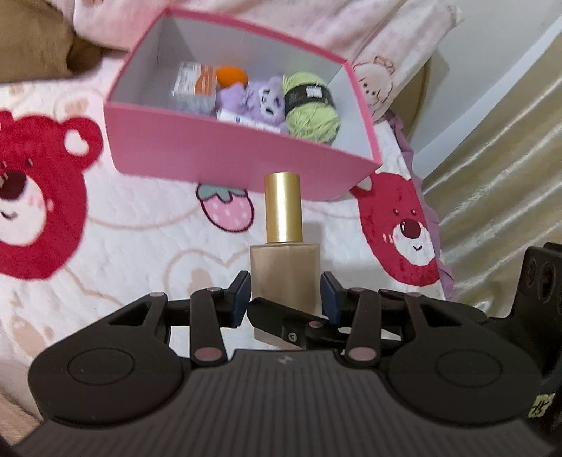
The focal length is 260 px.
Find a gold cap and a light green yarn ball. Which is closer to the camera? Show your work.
Gold cap: at (283, 214), depth ≈ 16.6 cm
Light green yarn ball: at (311, 121), depth ≈ 32.4 cm
Depths: 16.6 < 32.4
Answer: gold cap
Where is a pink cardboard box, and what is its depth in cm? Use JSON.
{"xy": [155, 140], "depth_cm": 21.0}
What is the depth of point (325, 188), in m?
0.32
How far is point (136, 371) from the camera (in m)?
0.05
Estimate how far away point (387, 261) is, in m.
0.36
